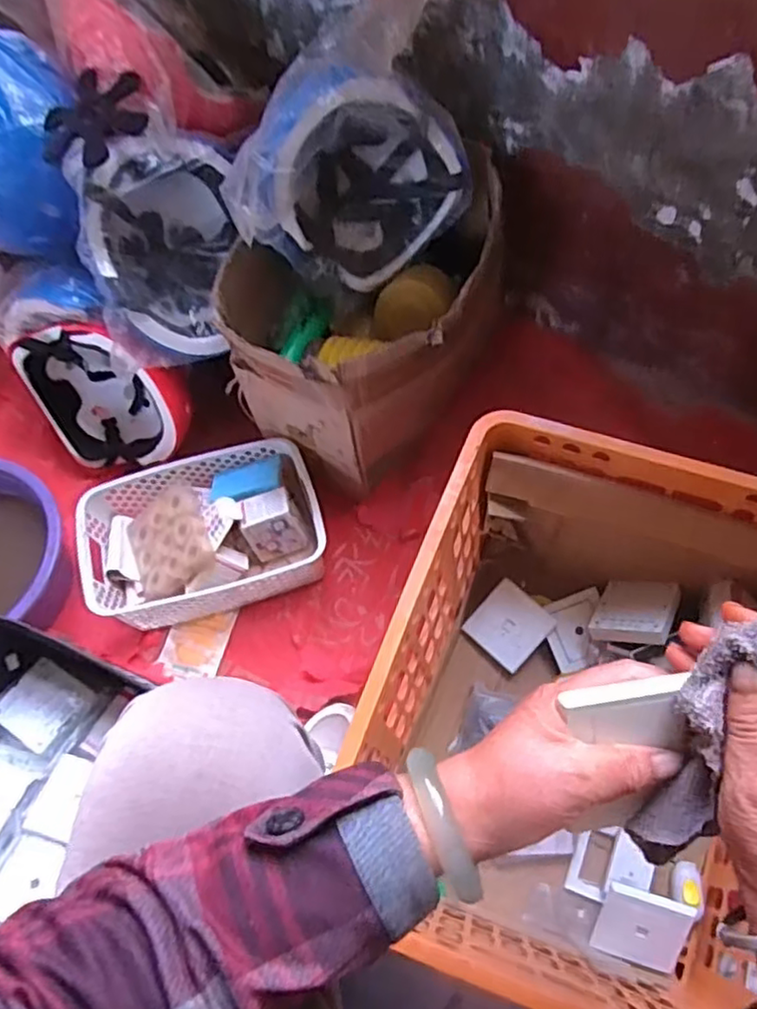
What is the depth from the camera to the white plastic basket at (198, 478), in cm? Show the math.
Opposite edges: (78, 568), (319, 504)
Real span across the view ≈ 33.0 cm
Span in pixels = sqrt((319 - 78)^2 + (568 - 504)^2) = 249 px
Focal length ≈ 660 px
Depth = focal length * real span / span in pixels = 660 * 33.0 / 249 = 87.5 cm
